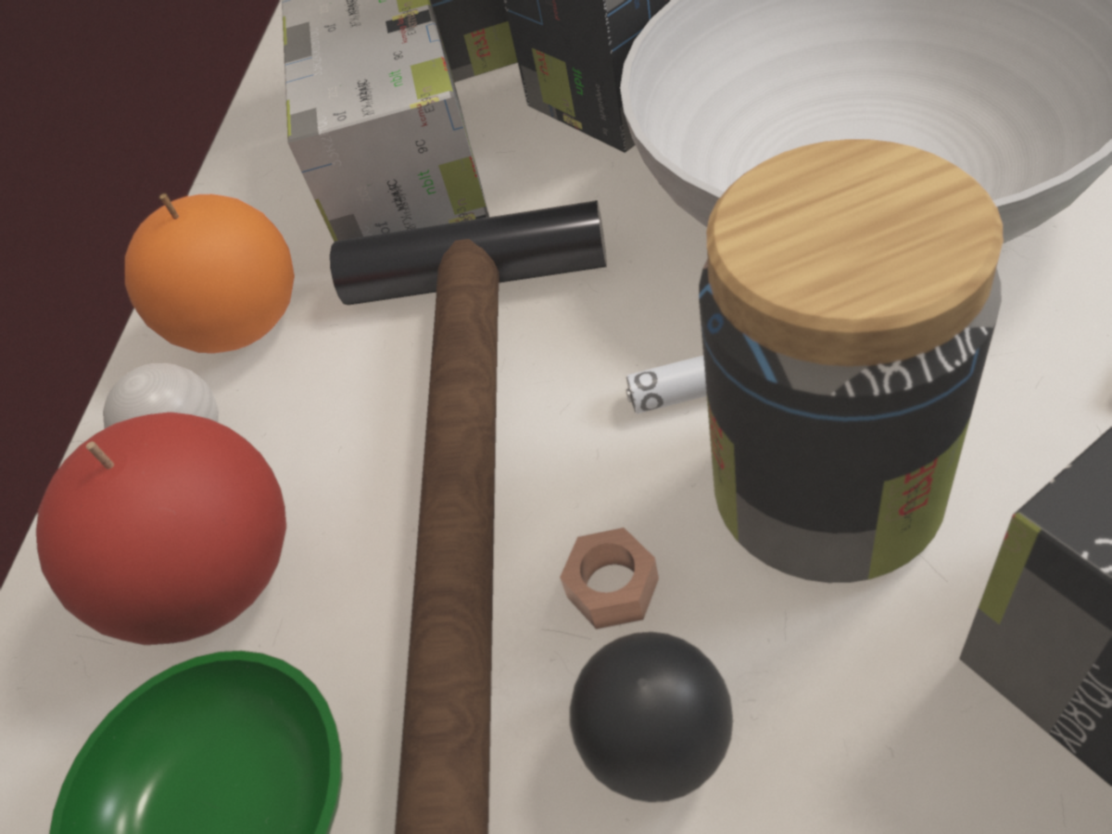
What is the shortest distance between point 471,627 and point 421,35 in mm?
253

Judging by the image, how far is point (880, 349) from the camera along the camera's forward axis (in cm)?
20.4

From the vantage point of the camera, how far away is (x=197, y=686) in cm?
28.6

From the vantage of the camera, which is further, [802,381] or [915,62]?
[915,62]

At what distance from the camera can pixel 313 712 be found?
0.274m

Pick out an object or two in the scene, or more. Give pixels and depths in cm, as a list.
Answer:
- box (376,117): 36.4 cm
- hammer (458,482): 30.3 cm

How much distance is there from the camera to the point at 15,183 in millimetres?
1827

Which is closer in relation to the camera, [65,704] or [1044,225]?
[65,704]

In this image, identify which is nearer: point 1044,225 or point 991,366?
point 991,366

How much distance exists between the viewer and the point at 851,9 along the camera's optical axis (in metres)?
0.418

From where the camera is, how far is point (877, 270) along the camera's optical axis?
208mm

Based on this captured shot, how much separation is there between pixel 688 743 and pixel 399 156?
25.4 cm

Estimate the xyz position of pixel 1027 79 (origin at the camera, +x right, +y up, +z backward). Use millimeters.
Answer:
(190, 136, -383)

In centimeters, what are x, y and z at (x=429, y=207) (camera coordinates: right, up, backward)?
(-5.3, 8.8, -39.9)

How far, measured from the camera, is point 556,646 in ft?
0.950

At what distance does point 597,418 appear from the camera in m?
0.342

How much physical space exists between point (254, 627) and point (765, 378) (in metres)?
0.192

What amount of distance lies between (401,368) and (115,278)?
140.2cm
